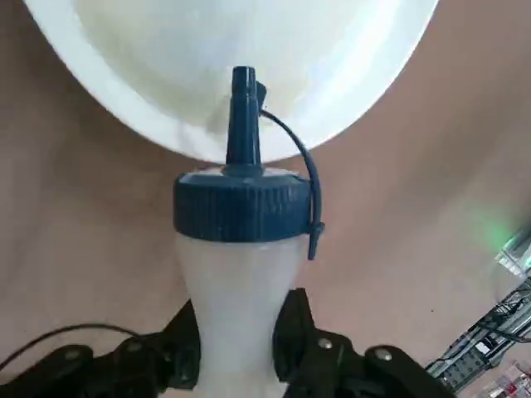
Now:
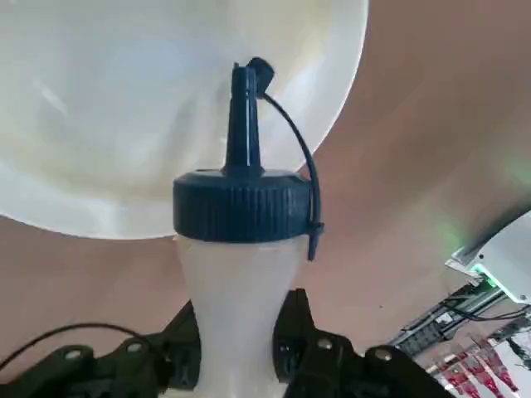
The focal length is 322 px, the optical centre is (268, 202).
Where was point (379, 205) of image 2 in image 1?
[441, 169]
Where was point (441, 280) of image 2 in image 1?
[491, 281]
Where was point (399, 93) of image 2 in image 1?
[469, 26]
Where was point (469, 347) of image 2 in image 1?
[516, 379]
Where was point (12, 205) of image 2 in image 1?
[116, 102]
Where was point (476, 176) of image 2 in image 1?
out of view
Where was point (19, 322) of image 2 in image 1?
[84, 288]
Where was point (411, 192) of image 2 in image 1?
[471, 156]
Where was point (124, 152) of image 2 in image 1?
[219, 64]
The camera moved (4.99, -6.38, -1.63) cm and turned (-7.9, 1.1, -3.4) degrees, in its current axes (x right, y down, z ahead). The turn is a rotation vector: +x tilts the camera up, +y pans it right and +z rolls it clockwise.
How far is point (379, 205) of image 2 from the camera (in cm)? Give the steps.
In image 1: (441, 169)
Lens distortion: small
Corrected for the turn = (441, 169) rotated by (7.9, -1.1, 3.4) degrees = (440, 134)
Disparity in y = 134 - 205 = -71 px
Pixels from centre = 134 - 202 = -68 px
Depth = (focal length × move down - pixels from centre × move ahead) / disparity = (322 × (-6.38) - (-68) × (-1.63)) / (-71) = (-2054.36 - 110.84) / (-71) = -2165.2 / (-71) = 30.5 cm
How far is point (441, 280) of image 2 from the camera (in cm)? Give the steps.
In image 1: (491, 281)
Lens distortion: small
Corrected for the turn = (491, 281) rotated by (7.9, -1.1, 3.4) degrees = (473, 247)
Disparity in y = 247 - 280 = -33 px
Pixels from centre = 247 - 202 = 45 px
Depth = (focal length × move down - pixels from centre × move ahead) / disparity = (322 × (-6.38) - 45 × (-1.63)) / (-33) = (-2054.36 - (-73.35)) / (-33) = -1981.01 / (-33) = 60.0 cm
